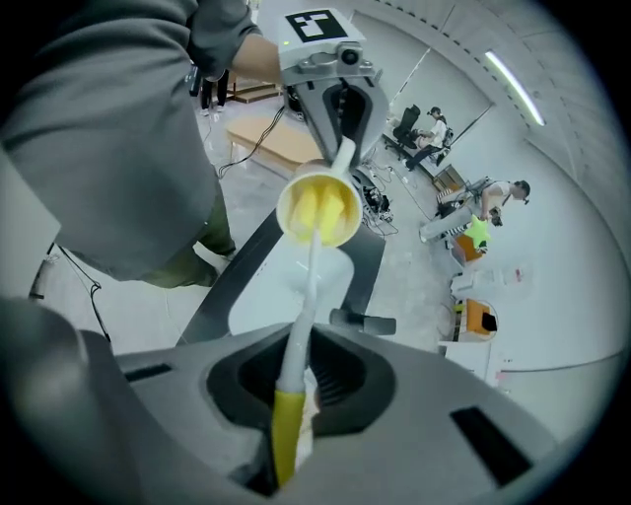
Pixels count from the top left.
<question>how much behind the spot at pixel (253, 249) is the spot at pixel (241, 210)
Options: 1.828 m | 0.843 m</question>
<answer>0.843 m</answer>
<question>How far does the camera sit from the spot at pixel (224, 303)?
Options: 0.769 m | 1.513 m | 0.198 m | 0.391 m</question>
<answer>0.391 m</answer>
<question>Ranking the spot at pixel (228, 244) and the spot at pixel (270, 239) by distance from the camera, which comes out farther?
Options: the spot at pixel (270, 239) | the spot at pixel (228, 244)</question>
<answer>the spot at pixel (228, 244)</answer>
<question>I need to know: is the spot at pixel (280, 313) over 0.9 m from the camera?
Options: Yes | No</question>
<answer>No</answer>
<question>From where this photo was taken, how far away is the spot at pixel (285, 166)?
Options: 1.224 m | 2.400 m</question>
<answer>1.224 m</answer>
